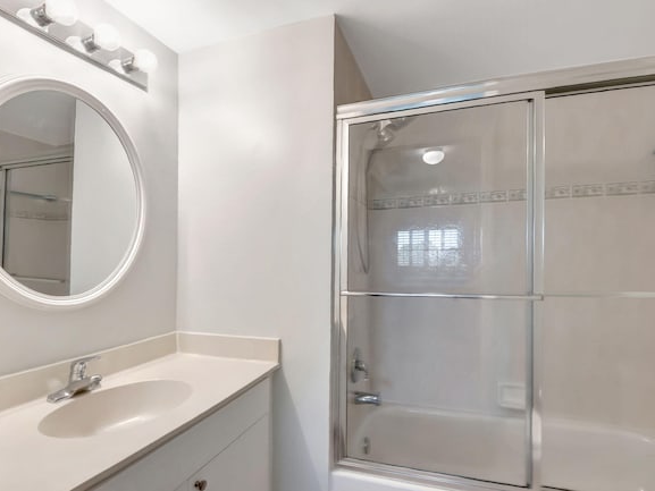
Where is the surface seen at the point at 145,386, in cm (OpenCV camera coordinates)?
(-70, 55, 123)

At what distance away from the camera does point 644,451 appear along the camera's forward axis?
1.61 metres

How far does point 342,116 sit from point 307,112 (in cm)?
16

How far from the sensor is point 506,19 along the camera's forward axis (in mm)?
1394

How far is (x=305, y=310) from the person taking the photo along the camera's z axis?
1.40 m

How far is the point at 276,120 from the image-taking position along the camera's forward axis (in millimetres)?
1459

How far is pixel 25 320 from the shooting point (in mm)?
1043

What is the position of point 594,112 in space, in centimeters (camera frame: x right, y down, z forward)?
(150, -75, 169)

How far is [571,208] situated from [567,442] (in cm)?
135

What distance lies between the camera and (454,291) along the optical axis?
1.70 m

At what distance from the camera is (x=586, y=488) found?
1.51 meters

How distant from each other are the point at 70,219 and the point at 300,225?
869 mm

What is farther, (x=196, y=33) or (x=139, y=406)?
(x=196, y=33)

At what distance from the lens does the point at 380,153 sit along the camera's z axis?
5.47ft

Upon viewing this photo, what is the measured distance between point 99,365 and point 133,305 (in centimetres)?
26

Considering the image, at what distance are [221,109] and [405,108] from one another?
90 cm

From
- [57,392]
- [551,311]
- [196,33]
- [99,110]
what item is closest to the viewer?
[57,392]

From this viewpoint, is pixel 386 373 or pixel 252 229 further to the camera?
pixel 386 373

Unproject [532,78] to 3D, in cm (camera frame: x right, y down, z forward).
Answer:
(82, -66, 120)

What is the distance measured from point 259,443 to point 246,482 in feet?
0.42

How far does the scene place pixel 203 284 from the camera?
5.16 feet

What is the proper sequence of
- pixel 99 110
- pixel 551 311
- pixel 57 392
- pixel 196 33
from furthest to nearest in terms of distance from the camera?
pixel 551 311, pixel 196 33, pixel 99 110, pixel 57 392

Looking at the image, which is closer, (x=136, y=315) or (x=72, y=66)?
(x=72, y=66)
